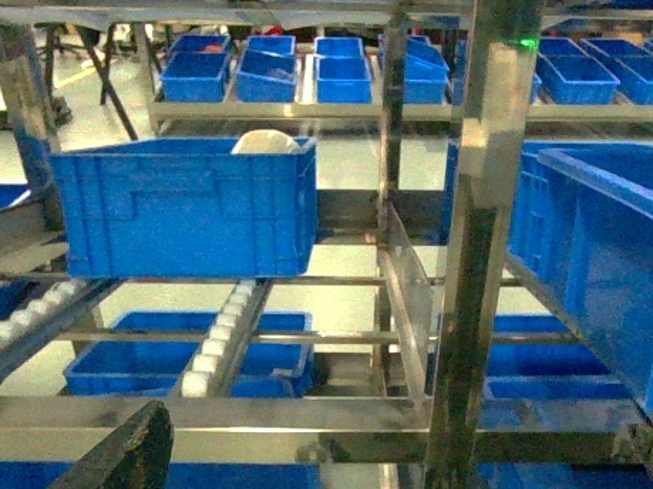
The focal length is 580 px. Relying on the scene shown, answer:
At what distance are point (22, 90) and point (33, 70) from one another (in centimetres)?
4.0

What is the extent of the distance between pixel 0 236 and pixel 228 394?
0.645 meters

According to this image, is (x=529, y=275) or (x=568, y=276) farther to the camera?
(x=529, y=275)

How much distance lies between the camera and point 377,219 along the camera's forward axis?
1.142 m

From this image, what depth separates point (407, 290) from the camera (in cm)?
73.7

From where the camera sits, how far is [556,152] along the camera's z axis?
2.263 ft

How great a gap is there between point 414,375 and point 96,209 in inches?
17.05

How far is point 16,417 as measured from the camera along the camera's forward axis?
48.1 cm

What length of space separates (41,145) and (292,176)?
57.3 centimetres

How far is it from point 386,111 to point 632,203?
68.3 centimetres

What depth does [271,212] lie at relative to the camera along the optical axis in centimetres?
73.0

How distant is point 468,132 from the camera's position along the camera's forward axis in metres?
0.325

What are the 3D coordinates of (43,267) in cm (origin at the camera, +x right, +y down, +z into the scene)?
(-50.4, 4.4, 106.1)

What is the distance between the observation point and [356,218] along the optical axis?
1149mm

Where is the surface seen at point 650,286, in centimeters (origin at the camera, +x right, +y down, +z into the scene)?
(25.0, 3.2, 42.6)

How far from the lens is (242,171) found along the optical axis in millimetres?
709

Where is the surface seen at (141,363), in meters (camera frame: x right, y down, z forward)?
(-0.393, 0.256, 1.242)

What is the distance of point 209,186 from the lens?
715 mm

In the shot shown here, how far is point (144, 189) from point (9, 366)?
24.6 cm
